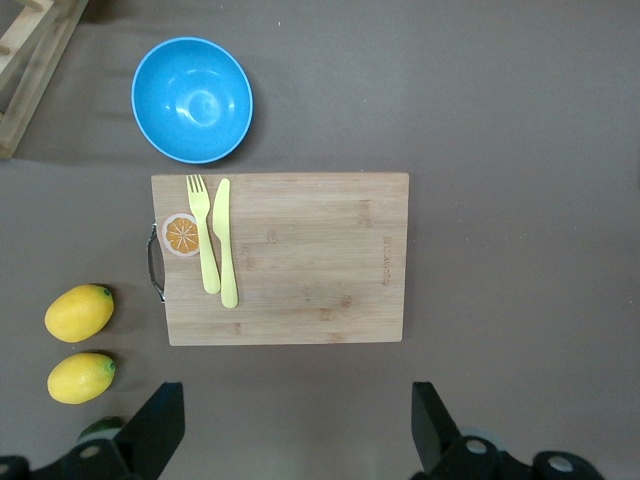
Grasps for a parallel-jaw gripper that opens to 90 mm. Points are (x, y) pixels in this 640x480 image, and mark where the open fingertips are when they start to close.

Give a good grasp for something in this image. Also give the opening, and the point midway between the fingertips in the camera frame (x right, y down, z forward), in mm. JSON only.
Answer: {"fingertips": [[58, 353], [110, 395]], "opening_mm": 89, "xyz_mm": [-326, 179, 525]}

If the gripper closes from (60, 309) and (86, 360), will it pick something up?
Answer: No

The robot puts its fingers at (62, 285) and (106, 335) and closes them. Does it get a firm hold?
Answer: Yes

